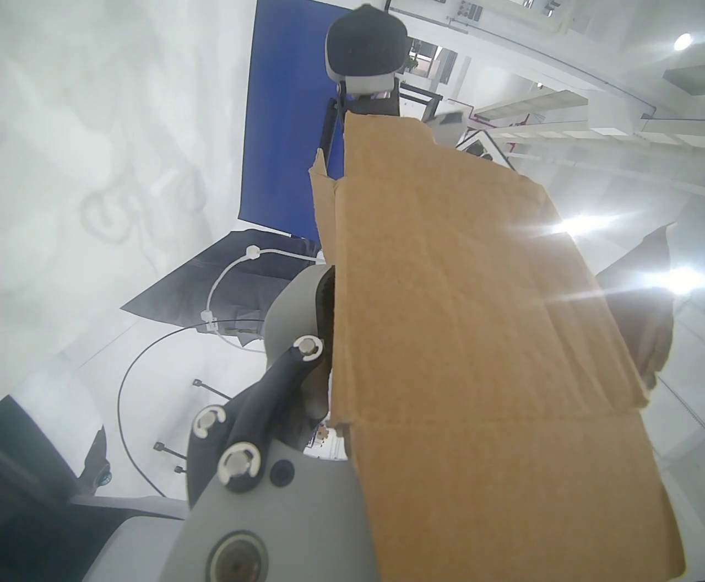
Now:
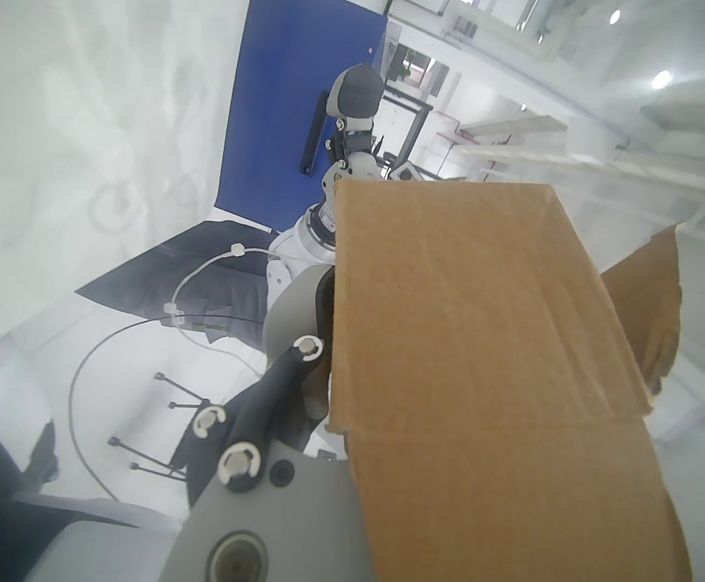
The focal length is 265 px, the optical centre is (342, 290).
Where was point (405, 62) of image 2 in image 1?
[411, 52]
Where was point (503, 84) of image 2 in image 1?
[515, 63]
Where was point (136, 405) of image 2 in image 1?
[177, 411]
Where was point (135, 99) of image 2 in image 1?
[163, 127]
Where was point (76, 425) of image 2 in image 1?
[125, 431]
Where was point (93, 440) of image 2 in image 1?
[141, 445]
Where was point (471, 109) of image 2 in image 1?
[484, 92]
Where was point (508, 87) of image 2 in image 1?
[520, 65]
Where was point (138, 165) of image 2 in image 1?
[170, 186]
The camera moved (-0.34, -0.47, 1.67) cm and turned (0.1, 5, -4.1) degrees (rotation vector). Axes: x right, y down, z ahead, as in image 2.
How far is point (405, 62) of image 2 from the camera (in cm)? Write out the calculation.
Match in image 1: (411, 52)
Lens distortion: too large to triangulate
Depth ~ 545.4 cm
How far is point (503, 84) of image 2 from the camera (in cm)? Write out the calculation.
Match in image 1: (515, 63)
Lens distortion: too large to triangulate
Depth ~ 465.8 cm
